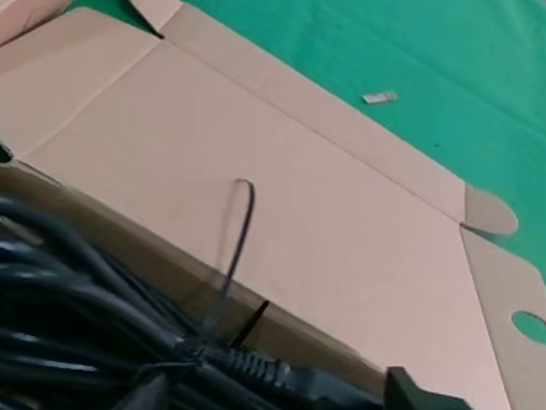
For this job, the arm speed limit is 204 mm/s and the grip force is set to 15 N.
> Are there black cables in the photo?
Yes, there are black cables in the lower left of the photo.
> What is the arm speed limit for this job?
The arm speed limit is 204 mm/s.
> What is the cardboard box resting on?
The cardboard box is resting on a green cloth.
> Is the separation between the point at [439, 123] and the camera under 1 m? Write 1 for yes and 0 for no.
1
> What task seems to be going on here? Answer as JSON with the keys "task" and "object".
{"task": "packing or unpacking a box", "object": "black cables"}
> closest to cam between the point at [263, 204] and the point at [6, 145]?
point at [6, 145]
